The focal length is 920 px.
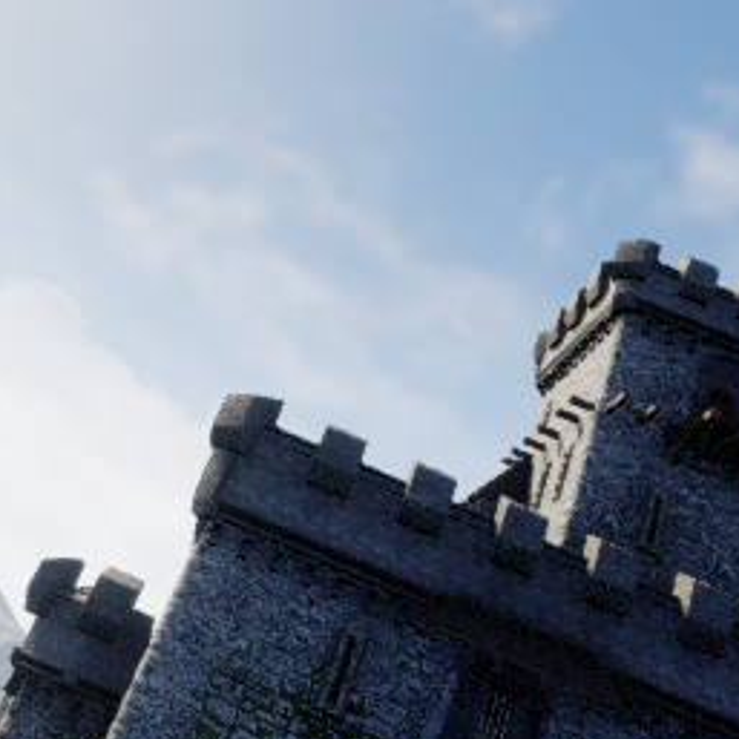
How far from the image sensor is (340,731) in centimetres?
2636

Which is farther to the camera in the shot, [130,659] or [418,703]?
[130,659]

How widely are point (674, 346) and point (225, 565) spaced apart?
71.9ft

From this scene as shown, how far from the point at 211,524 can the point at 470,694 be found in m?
9.08

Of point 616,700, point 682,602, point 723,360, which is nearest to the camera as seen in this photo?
point 616,700

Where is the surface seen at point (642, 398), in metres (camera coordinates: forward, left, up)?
(38.32, -10.95, -1.13)

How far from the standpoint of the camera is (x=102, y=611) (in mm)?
29938

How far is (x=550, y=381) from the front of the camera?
1849 inches

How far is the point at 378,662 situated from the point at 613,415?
51.5 ft

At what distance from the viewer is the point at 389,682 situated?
88.8 ft

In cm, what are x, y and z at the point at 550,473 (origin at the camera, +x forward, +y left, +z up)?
(4079, -769, -445)

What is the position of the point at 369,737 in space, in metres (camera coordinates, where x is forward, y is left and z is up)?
(26.46, 0.10, -10.29)

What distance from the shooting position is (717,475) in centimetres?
3763

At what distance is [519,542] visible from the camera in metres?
28.3

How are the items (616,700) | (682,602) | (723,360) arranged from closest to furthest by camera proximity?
(616,700)
(682,602)
(723,360)

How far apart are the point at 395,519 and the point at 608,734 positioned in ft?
28.1

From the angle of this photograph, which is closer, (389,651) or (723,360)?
(389,651)

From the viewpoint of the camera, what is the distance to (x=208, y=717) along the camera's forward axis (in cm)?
2584

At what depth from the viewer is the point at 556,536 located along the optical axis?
119 ft

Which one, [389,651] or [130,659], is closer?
[389,651]

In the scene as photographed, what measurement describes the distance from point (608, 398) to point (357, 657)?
16475 mm

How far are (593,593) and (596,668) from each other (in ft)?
6.86

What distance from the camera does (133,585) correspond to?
30741mm
